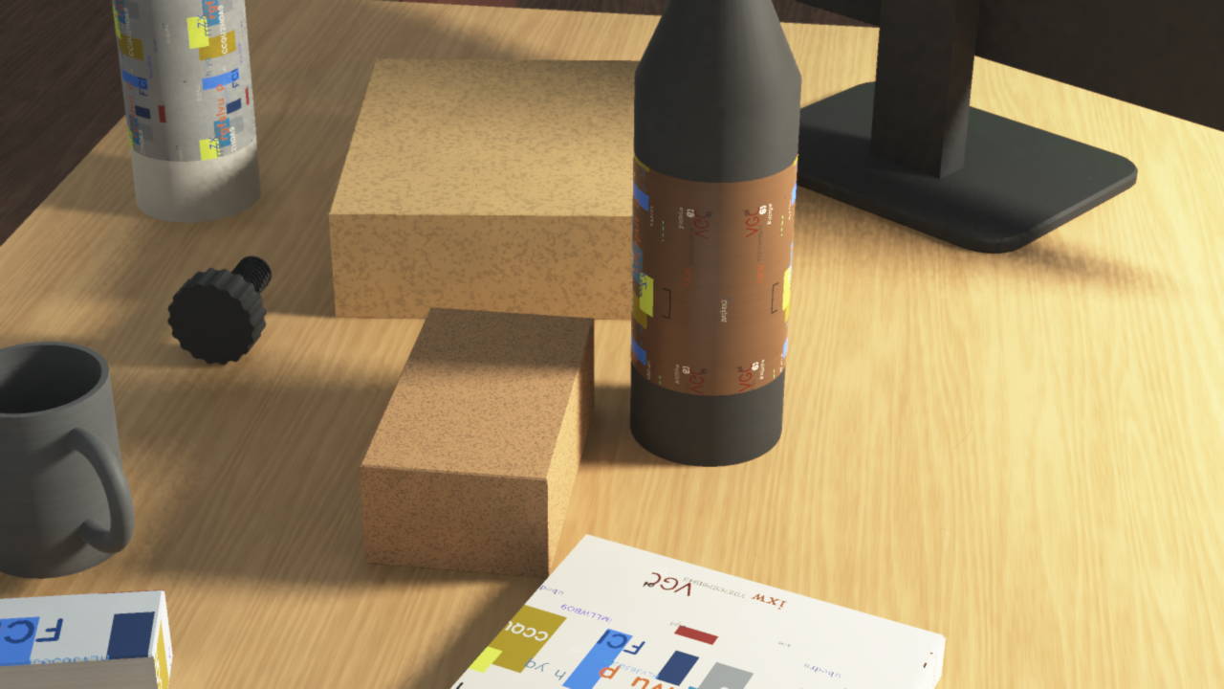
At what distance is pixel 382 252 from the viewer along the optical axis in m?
1.062

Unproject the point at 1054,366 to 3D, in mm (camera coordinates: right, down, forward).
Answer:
(234, 12, 1039)

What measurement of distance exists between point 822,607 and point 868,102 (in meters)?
0.591

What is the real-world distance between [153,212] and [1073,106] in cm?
62.5

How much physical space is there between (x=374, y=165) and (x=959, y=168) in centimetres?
37.7

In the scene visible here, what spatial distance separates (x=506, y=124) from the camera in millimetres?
1158

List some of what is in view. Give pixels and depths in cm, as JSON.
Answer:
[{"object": "box", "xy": [480, 443], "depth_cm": 86.9}, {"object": "monitor", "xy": [997, 155], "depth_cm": 125.9}]

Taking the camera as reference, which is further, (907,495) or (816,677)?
(907,495)

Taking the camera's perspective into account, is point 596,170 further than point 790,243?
Yes

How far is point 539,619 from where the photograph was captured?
811 mm

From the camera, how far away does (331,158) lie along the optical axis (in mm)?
1273

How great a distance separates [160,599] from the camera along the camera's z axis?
79.6 centimetres

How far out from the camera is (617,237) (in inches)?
41.63

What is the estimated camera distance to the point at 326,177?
4.090 ft

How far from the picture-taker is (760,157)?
0.878 m

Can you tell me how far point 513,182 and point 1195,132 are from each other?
0.506 meters

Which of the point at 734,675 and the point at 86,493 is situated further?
the point at 86,493

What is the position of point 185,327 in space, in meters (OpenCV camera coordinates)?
(-0.223, -0.009, 1.028)
